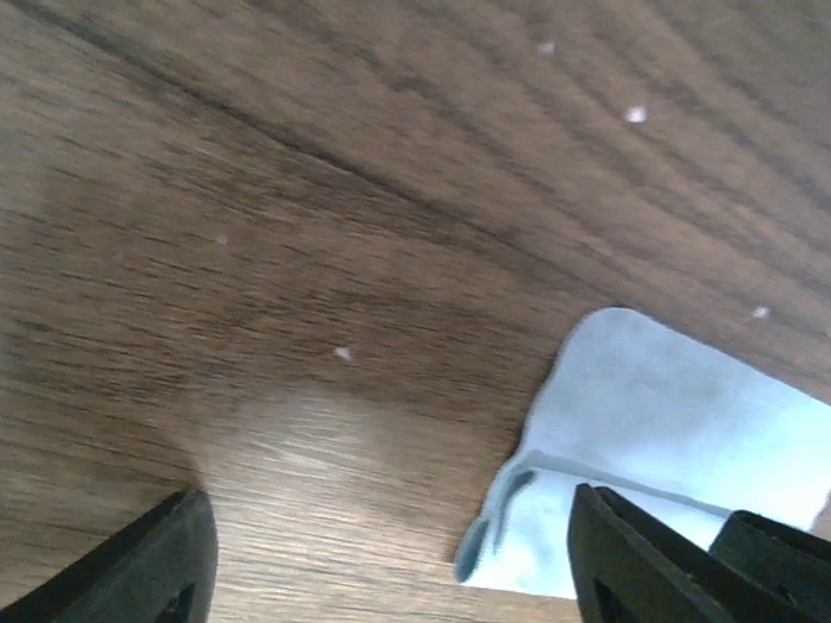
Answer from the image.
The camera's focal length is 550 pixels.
What depth would a depth sensor at the camera report for the cloth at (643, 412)? 13.3 cm
Should you shift left or right to be lined up with the cloth? right
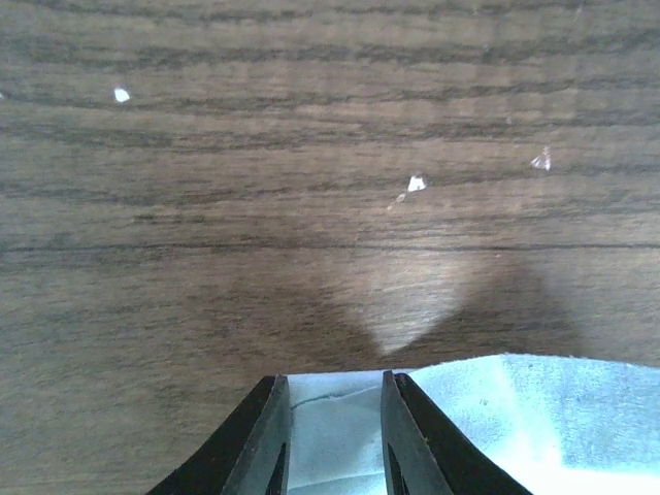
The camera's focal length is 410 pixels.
What depth would a depth sensor at the camera report for the cloth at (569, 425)? 10.6 cm
Should you shift left or right to be lined up with the cloth? right
